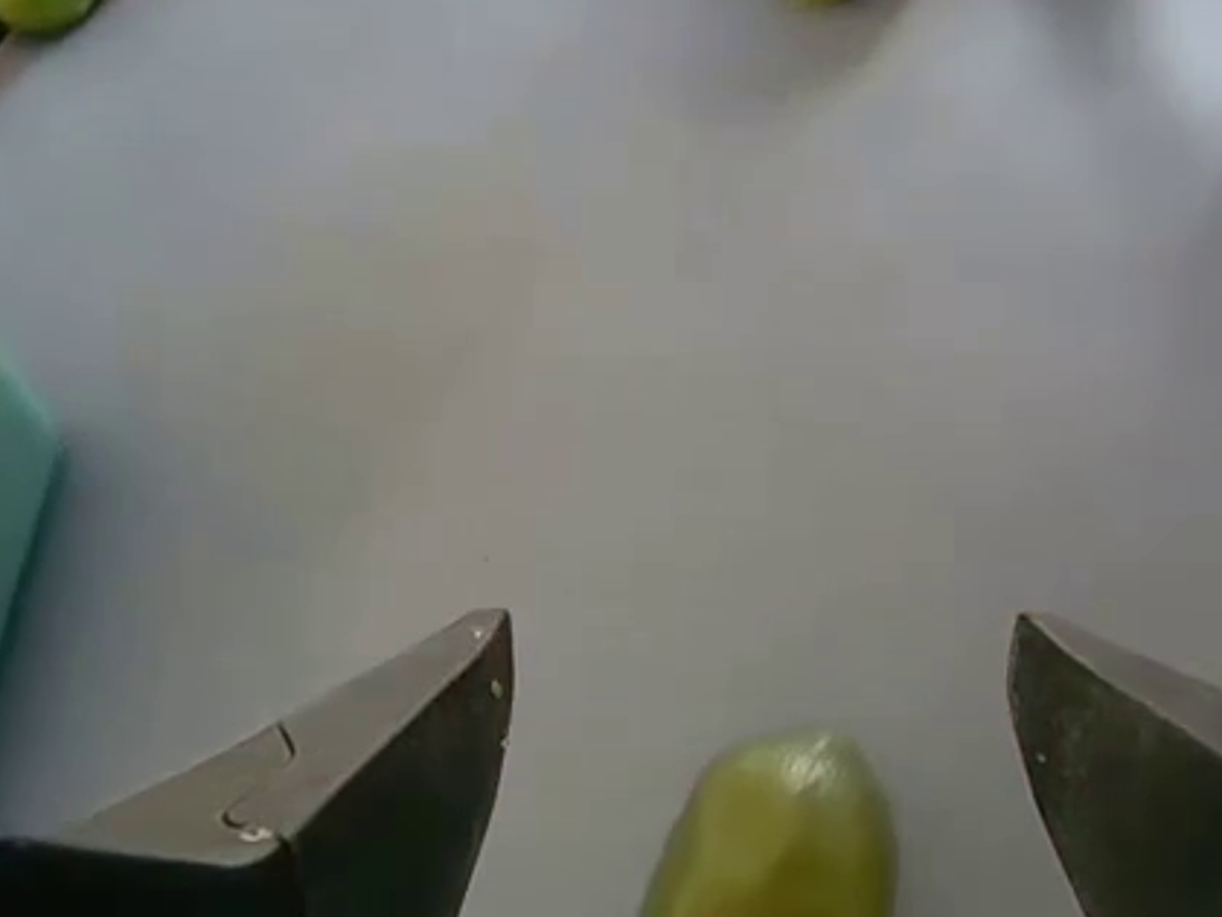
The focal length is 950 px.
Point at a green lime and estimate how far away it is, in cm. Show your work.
Position in the image: (769, 866)
Endpoints: (659, 867), (894, 867)
Span in the image = 894 - 659 = 235 px
True span ~ 4.9 cm
Depth = focal length * true span / span in the image = 950 * 4.9 / 235 = 19.8 cm
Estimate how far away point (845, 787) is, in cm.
20.1
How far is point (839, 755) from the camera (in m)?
0.21
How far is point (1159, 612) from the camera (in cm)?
25.0
